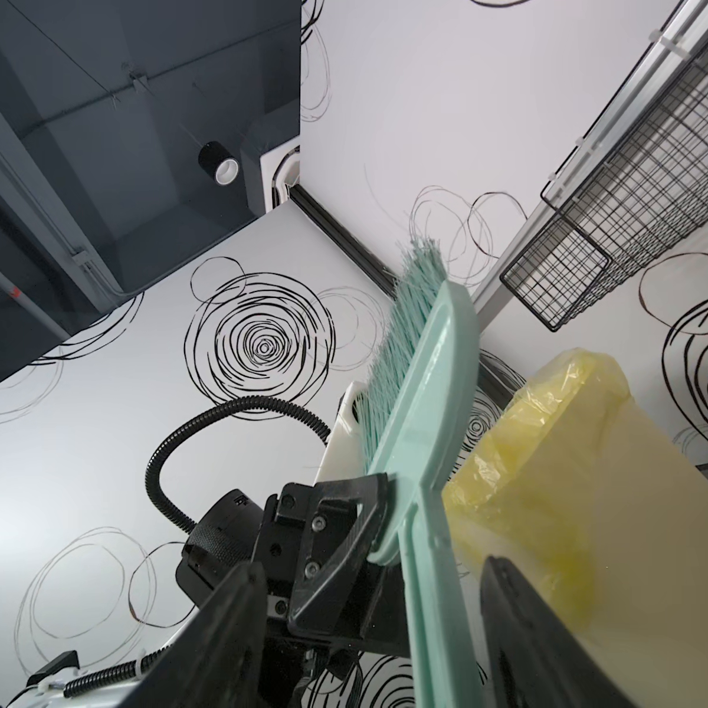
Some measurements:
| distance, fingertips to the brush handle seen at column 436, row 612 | 0.7in |
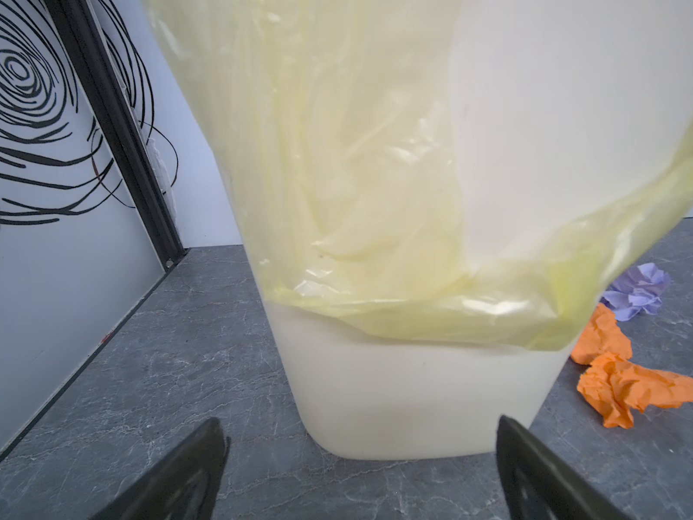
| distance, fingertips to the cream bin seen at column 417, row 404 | 3.0in |
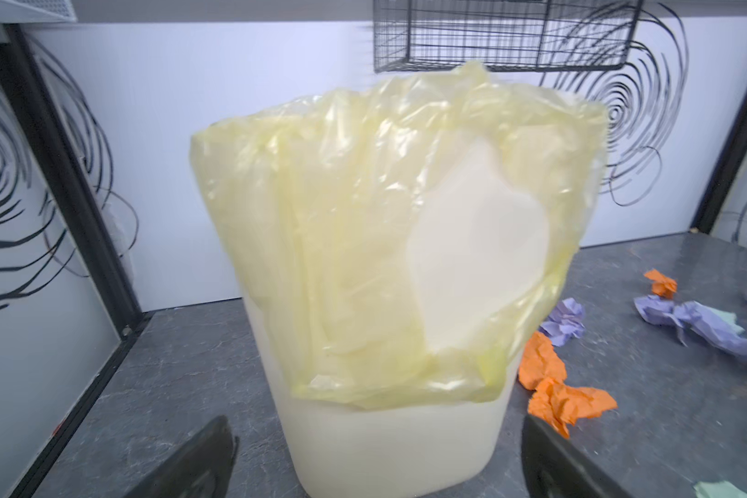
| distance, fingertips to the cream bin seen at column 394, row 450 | 5.3in |
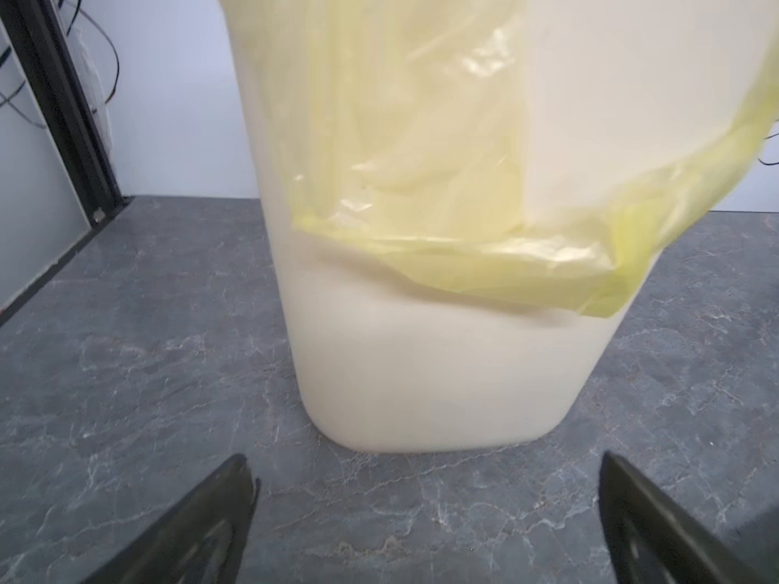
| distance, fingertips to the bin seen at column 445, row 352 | 2.4in |
